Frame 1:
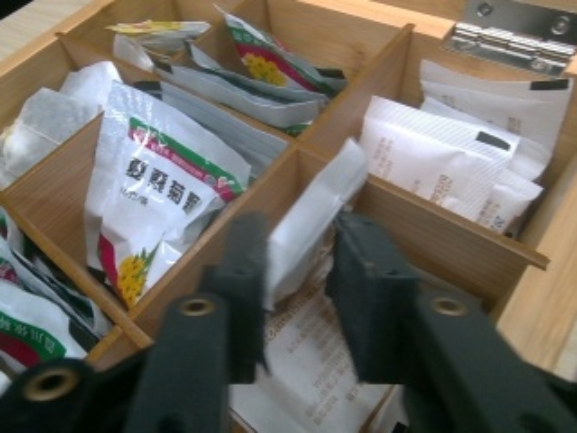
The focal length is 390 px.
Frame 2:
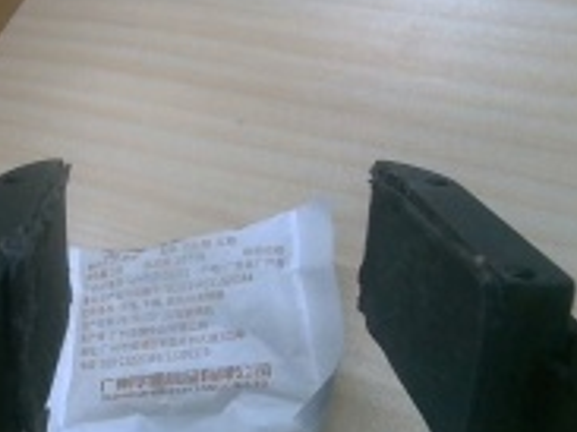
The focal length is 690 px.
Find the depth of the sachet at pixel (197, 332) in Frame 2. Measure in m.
0.140 meters

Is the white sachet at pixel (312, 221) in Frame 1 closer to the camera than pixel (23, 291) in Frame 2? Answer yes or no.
No

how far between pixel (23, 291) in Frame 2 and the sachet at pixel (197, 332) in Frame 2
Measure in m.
0.071 meters

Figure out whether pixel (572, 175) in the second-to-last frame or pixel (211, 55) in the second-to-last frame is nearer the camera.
Pixel (572, 175) in the second-to-last frame

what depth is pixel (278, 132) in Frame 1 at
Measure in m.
0.121 meters

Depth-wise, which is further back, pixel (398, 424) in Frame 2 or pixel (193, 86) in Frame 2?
Pixel (193, 86) in Frame 2

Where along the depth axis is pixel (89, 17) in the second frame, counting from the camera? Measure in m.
0.209 meters

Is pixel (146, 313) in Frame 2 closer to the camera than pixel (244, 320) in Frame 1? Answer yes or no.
No

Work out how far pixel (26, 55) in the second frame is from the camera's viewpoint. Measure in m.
0.202 meters

